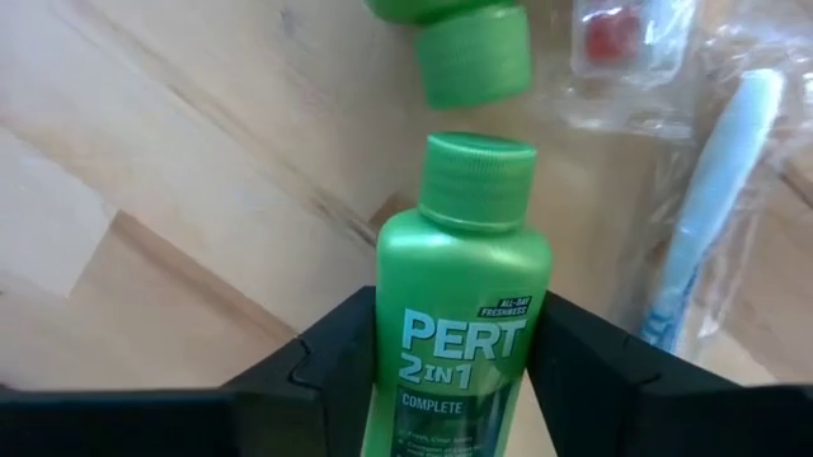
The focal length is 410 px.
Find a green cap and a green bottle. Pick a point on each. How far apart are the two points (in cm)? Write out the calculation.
Green cap: at (478, 165), depth ~ 7.5 cm
Green bottle: at (464, 260), depth ~ 7.7 cm
Gap in the image plane ~ 1.8 cm
Depth gap = 7.7 - 7.5 = 0.2 cm
Total distance = sqrt(gap in the image plane**2 + depth gap**2) = sqrt(1.8**2 + 0.2**2) = 1.8 cm
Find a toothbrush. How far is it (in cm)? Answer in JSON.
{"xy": [738, 139], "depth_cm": 9.3}
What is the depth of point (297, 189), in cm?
11.1
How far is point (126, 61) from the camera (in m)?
0.10
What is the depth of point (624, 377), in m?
0.06
